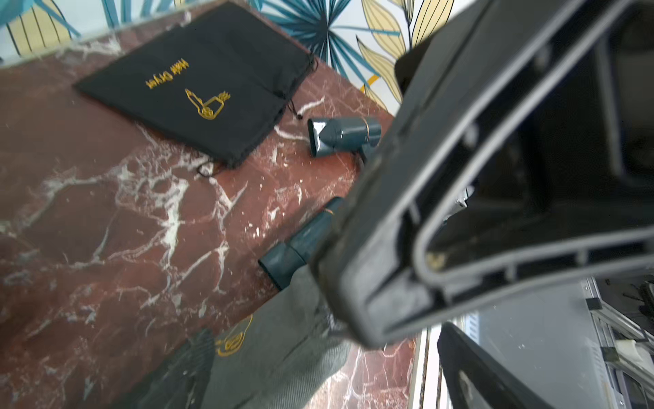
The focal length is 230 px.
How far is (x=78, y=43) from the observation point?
365mm

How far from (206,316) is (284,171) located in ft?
0.793

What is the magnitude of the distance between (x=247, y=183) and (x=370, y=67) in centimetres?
50.6

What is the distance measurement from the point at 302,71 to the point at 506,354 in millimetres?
699

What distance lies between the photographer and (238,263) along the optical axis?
1.050 ft

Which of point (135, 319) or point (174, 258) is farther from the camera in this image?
point (174, 258)

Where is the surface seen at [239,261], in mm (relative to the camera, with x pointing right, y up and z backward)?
(-122, -76, -322)

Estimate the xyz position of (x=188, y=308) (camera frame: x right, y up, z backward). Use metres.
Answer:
(-0.166, -0.118, -0.276)

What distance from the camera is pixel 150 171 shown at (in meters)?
0.325

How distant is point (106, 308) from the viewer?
246mm

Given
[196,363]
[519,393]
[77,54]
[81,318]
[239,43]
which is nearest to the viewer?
[519,393]

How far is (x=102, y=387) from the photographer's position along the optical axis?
0.222 m

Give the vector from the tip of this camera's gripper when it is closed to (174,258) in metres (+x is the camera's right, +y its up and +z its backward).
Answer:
(-0.194, -0.015, -0.197)

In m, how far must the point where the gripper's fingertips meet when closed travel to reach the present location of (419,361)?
0.359

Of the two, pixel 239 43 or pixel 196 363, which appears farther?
pixel 239 43

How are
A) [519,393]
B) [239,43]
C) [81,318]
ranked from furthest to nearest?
1. [239,43]
2. [81,318]
3. [519,393]

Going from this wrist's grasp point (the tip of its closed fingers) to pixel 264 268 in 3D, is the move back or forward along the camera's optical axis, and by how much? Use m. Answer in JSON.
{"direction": "forward", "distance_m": 0.199}

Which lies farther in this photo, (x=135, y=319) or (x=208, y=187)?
(x=208, y=187)

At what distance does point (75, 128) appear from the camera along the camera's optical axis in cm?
31.0

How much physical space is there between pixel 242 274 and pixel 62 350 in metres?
0.174

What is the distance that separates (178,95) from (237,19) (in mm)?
274

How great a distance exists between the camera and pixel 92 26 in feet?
1.323

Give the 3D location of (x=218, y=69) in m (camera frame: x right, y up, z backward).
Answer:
(-0.209, 0.244, -0.445)

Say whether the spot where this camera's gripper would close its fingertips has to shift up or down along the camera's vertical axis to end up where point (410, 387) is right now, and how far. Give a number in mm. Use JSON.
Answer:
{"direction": "down", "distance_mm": 206}

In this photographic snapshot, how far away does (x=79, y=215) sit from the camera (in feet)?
0.892

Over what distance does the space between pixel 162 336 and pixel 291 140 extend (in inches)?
13.67

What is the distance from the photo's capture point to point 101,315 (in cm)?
24.3
